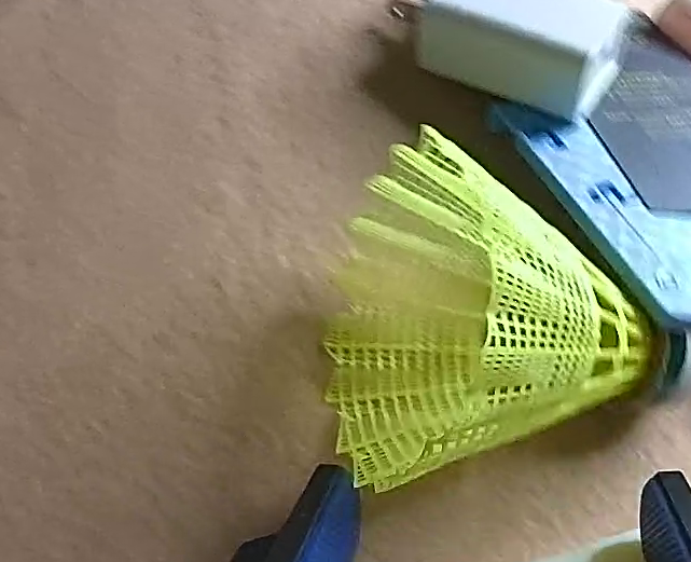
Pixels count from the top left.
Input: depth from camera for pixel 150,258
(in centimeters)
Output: 14.5
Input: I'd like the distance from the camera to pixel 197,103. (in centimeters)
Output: 16.2
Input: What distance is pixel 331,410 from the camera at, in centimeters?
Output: 13.5
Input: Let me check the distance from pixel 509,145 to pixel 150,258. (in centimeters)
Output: 9.3
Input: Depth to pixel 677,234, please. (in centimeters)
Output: 13.3
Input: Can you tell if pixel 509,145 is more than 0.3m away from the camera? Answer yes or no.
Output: no
